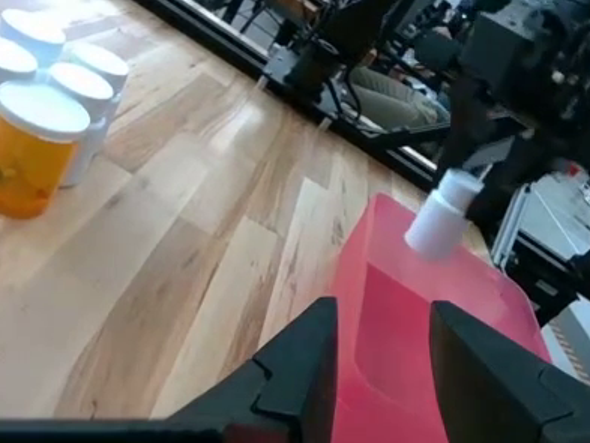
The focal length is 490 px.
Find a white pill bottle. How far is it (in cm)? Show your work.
Position in the image: (437, 224)
Edge pixels: (422, 256), (470, 172)
Size in the image = √((470 − 422)² + (256 − 172)²) = 97 px
Actual size ≈ 8.0 cm
Depth = focal length × actual size / size in the image = 490 × 8.0 / 97 = 40.4 cm
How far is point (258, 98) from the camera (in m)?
0.673
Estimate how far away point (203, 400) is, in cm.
6.4
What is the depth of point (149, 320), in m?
0.287
